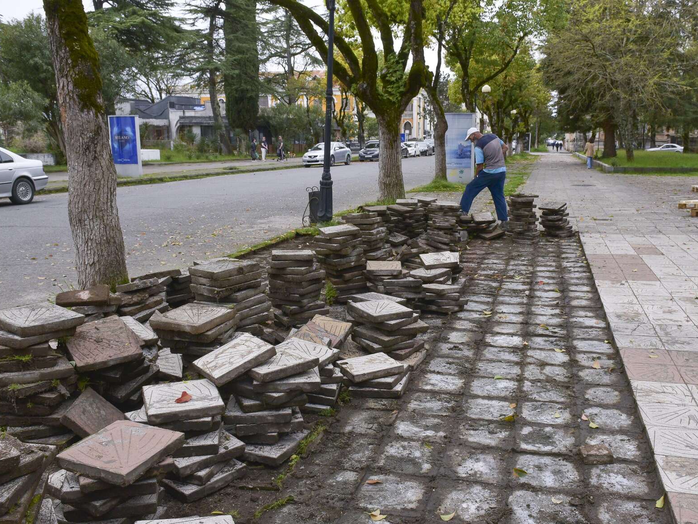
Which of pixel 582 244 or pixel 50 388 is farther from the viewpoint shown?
pixel 582 244

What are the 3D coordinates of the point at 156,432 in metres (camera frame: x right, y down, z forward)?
(-0.99, 0.88, 3.33)

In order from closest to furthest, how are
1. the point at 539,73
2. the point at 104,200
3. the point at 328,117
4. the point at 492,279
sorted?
the point at 104,200 < the point at 492,279 < the point at 328,117 < the point at 539,73

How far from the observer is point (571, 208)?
1562 centimetres

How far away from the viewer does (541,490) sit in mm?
3319

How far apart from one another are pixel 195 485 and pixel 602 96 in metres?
35.6

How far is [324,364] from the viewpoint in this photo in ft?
14.7

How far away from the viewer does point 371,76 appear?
1358 centimetres

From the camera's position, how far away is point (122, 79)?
3233cm

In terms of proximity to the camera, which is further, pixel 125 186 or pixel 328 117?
pixel 125 186

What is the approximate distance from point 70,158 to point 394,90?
940cm

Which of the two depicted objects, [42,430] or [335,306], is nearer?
[42,430]

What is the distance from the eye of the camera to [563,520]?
304 centimetres

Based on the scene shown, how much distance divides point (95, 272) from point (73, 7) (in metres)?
2.37

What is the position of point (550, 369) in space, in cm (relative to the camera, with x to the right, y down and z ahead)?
(163, 87, 500)

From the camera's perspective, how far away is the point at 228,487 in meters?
3.52

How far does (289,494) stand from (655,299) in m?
5.05

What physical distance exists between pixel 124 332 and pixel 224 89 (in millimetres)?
45377

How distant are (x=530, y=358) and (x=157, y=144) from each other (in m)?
44.2

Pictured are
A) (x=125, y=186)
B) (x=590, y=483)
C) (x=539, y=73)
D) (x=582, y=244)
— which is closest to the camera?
(x=590, y=483)

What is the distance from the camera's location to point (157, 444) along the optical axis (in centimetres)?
320

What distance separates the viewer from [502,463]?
3.62 meters

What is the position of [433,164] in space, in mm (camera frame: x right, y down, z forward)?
(5499, -6328, 40641)
